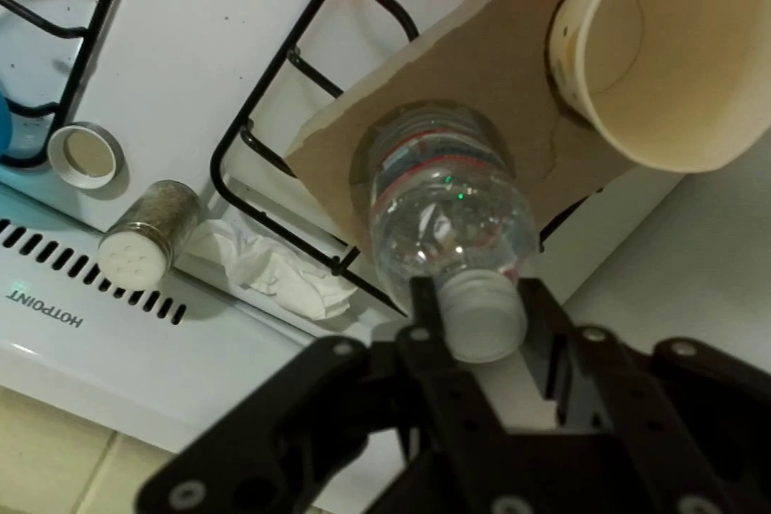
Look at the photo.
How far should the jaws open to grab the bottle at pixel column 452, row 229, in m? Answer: 0.059 metres
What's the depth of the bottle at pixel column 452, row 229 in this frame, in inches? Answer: 7.0 inches
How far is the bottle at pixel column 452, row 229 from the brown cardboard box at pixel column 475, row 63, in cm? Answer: 10.0 centimetres
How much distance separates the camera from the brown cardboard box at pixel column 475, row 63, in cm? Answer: 23.8 centimetres
